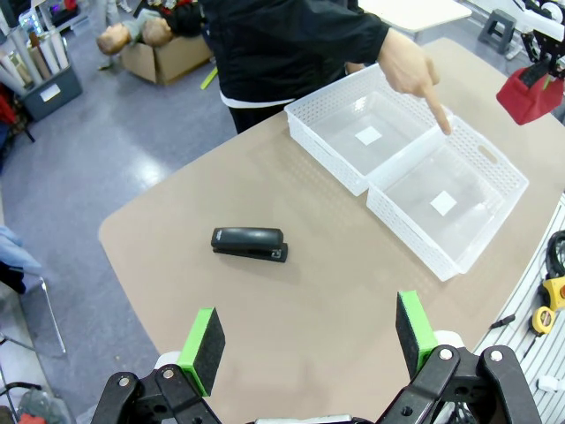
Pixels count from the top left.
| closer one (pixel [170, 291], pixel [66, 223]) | pixel [170, 291] |
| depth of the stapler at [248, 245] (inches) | 19 |
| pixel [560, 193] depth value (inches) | 23 |
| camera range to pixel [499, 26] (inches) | 104 |
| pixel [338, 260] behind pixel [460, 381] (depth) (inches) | 17 |
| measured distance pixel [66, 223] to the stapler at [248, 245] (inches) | 66 |
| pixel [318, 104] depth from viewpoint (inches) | 25 |
